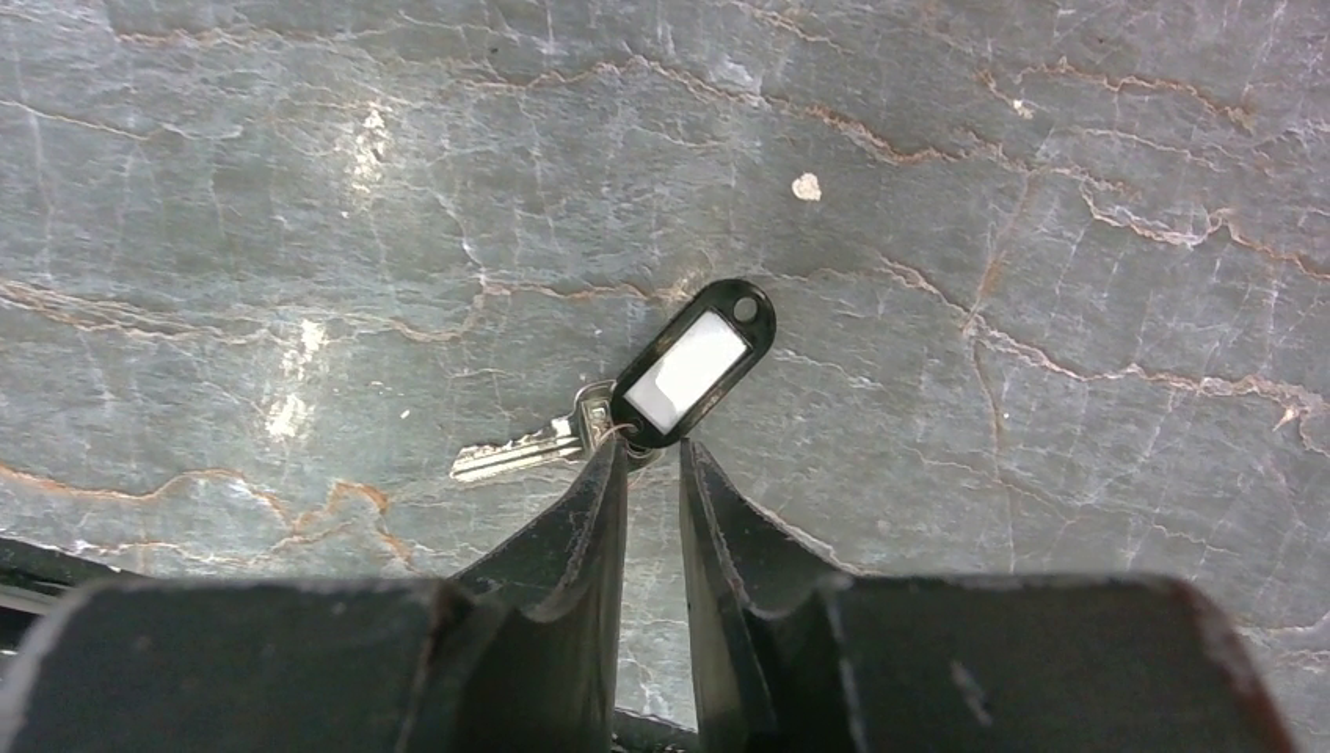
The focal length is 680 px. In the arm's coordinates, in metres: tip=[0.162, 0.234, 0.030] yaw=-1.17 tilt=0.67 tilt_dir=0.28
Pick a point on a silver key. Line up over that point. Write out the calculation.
Silver key: pixel (570, 438)
Going straight down, the gripper lands at: (646, 432)
Offset right in the image ≈ -0.019 m
Offset up in the image ≈ -0.002 m
Image right, in the arm's axes = (cos(yaw), sin(yaw)) = (cos(-1.17), sin(-1.17)) = (0.390, -0.921)
Image up, in the arm's axes = (-sin(yaw), cos(yaw)) = (0.921, 0.390)
Move = offset right × image right + offset up × image up = -0.019 × (0.390, -0.921) + (-0.002) × (0.921, 0.390) = (-0.009, 0.017) m
Target = tip + move = (0.162, 0.234) + (-0.009, 0.017) = (0.153, 0.251) m
Length of the move = √((-0.009)² + 0.017²) = 0.019 m
Already lined up (within 0.02 m)? 0.019 < 0.02, so yes
